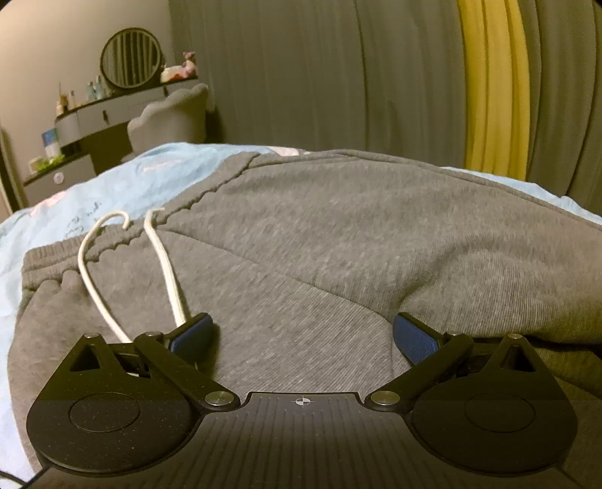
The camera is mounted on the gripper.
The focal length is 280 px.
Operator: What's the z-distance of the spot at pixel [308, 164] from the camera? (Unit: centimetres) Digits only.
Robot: 31.6
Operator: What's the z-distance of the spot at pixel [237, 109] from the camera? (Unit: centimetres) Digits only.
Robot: 137.9
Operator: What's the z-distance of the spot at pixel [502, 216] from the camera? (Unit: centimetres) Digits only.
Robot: 20.6
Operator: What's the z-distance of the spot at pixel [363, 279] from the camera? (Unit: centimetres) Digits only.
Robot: 15.3
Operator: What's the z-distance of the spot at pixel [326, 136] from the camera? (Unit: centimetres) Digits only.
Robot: 119.3
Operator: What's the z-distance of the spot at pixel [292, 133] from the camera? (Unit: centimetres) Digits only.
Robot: 128.2
